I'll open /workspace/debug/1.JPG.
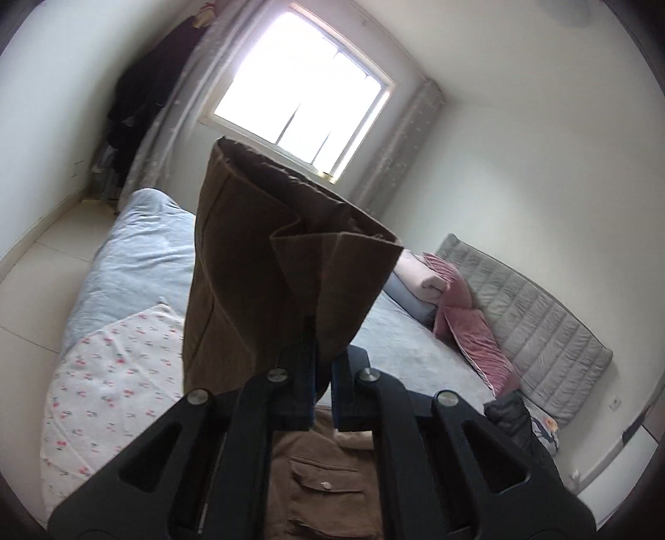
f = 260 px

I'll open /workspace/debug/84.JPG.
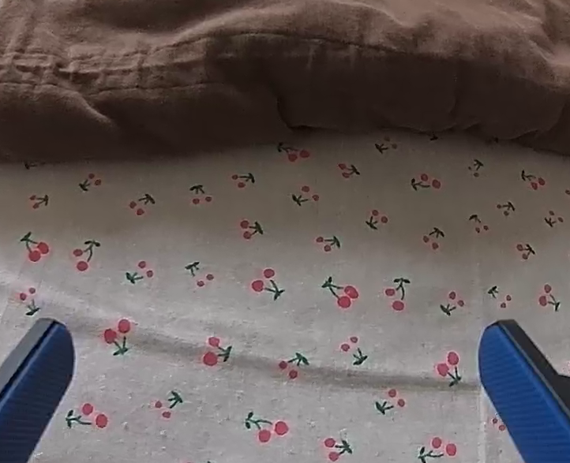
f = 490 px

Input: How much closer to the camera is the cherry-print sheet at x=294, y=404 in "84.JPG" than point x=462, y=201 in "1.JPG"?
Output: 188cm
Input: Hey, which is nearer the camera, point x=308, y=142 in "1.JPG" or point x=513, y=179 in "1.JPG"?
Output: point x=513, y=179 in "1.JPG"
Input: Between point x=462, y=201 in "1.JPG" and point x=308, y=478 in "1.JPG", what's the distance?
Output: approx. 239cm
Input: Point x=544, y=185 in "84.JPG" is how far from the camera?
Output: approx. 27cm
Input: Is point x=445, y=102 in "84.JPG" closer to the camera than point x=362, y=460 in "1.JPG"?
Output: yes
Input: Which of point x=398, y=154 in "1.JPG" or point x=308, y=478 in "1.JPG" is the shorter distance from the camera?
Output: point x=308, y=478 in "1.JPG"
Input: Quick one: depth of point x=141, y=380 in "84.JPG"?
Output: approx. 19cm
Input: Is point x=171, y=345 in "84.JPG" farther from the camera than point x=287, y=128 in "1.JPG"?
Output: no
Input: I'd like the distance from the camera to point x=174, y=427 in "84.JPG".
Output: approx. 18cm
